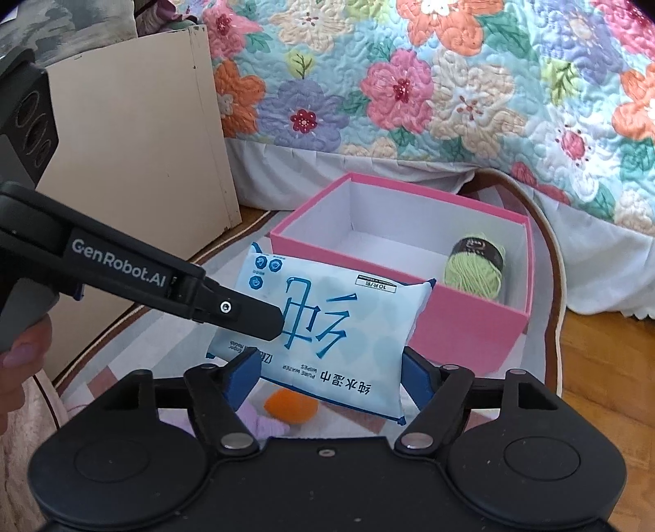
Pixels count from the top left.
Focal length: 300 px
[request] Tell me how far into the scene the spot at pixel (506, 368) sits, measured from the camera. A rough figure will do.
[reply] 30 centimetres
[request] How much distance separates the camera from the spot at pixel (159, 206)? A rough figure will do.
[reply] 41 centimetres
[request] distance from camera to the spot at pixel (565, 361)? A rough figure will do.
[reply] 30 centimetres
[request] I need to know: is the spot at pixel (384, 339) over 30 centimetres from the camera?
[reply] no
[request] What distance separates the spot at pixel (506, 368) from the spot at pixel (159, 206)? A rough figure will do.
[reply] 53 centimetres
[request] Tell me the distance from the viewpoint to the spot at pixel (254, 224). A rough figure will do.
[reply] 57 centimetres
